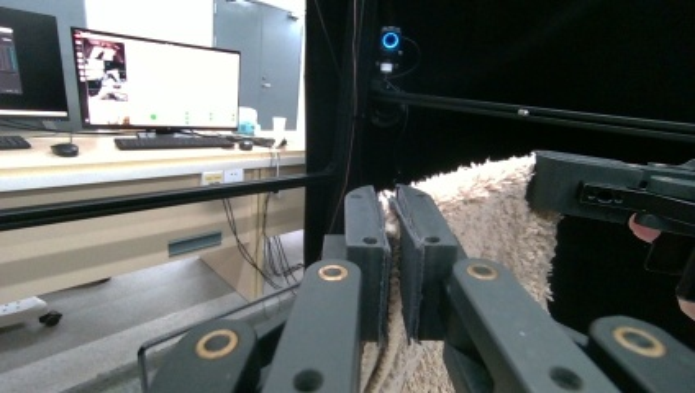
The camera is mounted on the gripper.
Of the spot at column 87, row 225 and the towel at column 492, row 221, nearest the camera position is the towel at column 492, row 221.
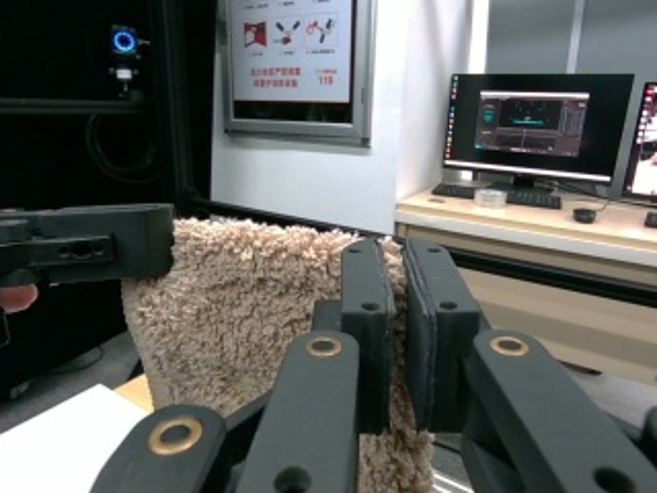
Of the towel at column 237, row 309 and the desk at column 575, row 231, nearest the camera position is the towel.
